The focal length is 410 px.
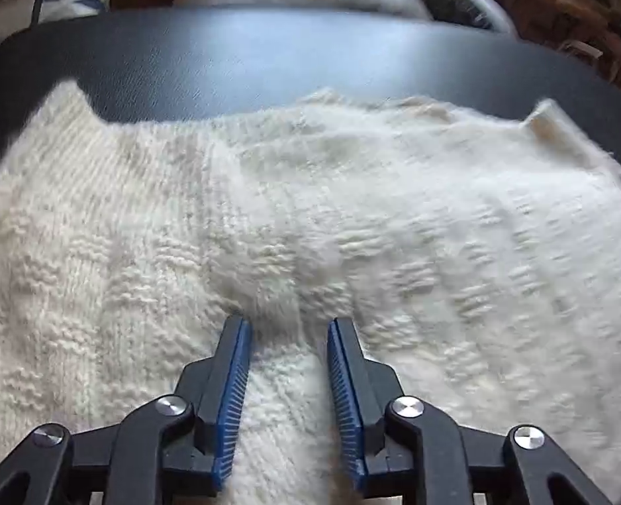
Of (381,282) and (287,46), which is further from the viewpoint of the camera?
(287,46)

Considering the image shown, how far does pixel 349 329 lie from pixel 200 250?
0.055 m

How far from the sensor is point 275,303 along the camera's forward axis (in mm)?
124

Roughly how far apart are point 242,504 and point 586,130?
0.472 meters

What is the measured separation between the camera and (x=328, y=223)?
144 mm

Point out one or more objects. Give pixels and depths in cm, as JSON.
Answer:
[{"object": "black padded table", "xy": [269, 62], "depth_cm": 28.2}, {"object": "cream knit sweater", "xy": [296, 234], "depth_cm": 13.9}]

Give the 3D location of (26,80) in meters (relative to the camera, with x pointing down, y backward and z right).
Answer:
(-0.124, -0.230, -0.210)

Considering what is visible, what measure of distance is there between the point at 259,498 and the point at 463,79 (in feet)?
1.232

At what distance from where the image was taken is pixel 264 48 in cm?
29.2

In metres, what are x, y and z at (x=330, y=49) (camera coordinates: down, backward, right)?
(-0.169, -0.313, 0.018)

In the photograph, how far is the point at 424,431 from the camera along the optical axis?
74mm

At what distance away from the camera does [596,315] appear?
0.144 metres

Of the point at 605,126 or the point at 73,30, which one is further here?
the point at 605,126

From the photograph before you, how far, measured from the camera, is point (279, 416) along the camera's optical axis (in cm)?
10.6

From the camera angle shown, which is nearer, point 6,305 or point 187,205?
point 6,305

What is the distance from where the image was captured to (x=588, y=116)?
40.0cm

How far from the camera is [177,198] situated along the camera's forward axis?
14.5cm

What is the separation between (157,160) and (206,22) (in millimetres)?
221
